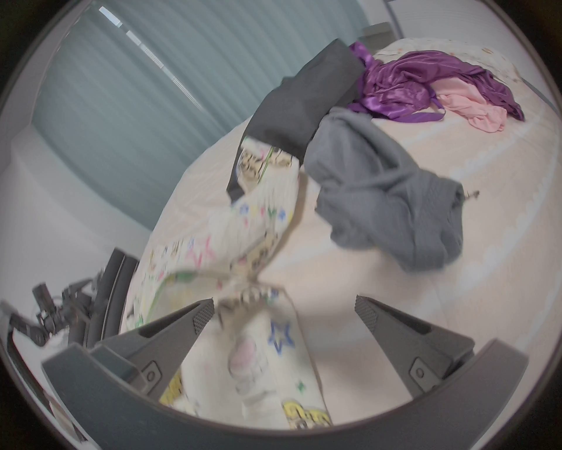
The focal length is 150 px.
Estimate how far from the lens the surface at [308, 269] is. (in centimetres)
The surface at [308, 269] sits about 12cm away.

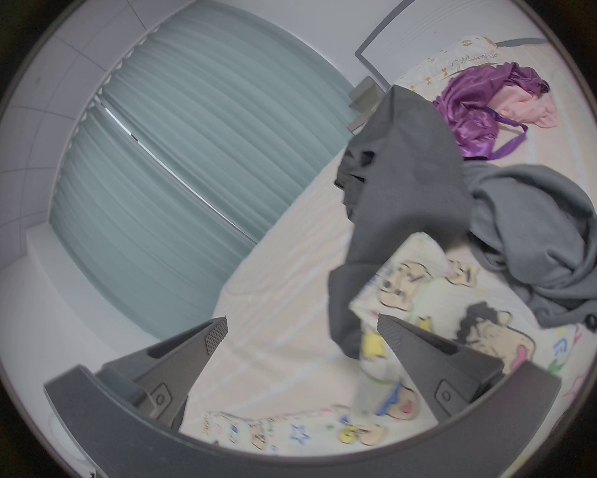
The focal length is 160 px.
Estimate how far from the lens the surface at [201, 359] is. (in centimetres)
The surface at [201, 359] sits about 6cm away.

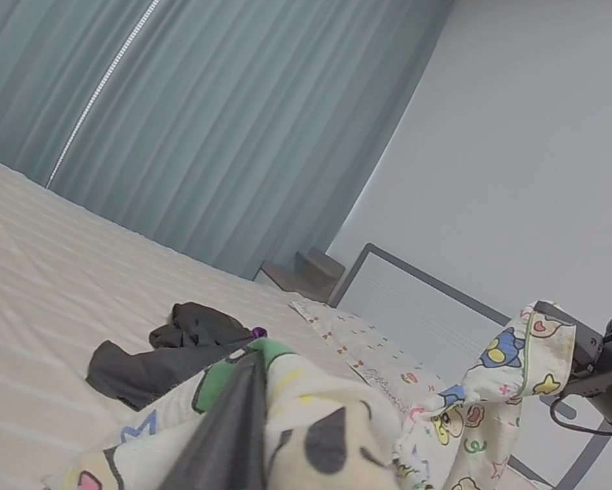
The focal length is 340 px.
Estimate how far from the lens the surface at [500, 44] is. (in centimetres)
The surface at [500, 44] sits about 171cm away.

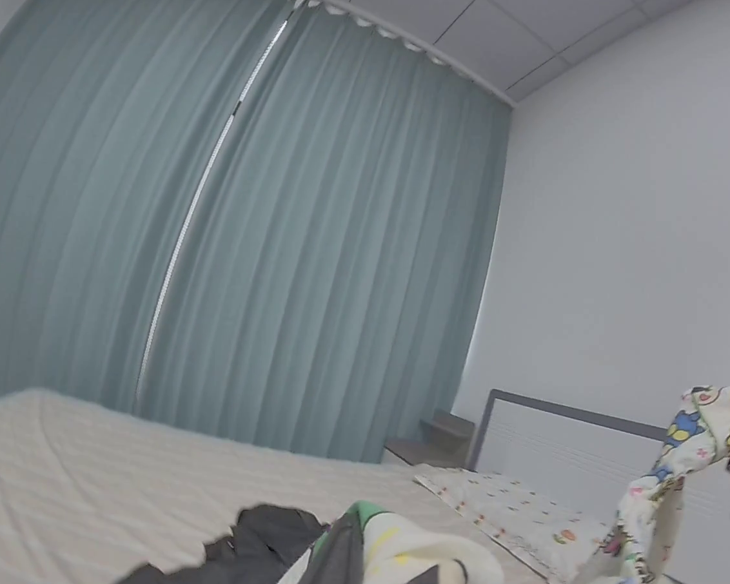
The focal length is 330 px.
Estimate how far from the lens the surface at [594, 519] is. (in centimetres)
The surface at [594, 519] sits about 77cm away.

